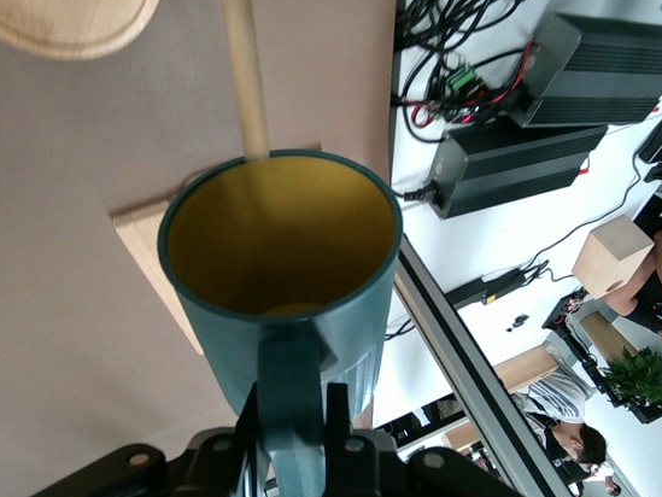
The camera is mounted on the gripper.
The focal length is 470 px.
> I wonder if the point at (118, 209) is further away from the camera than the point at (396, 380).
no
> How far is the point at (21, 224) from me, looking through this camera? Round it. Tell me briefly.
Roughly 45 cm from the viewpoint.
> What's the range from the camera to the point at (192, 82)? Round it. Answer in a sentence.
The point at (192, 82) sits about 41 cm away.
